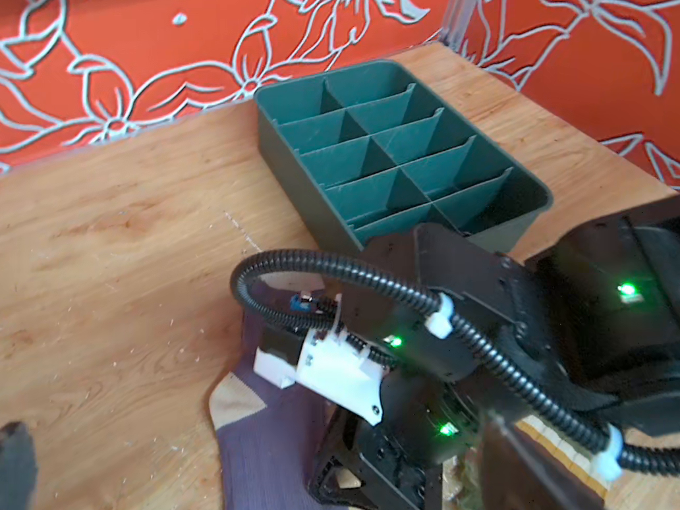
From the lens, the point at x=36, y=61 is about forty-seven centimetres away.
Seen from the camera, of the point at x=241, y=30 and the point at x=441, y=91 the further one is the point at x=441, y=91.
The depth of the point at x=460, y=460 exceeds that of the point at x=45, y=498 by nine centimetres.
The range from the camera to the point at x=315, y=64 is seventy-seven centimetres.
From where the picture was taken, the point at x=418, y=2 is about eighty-two centimetres away.
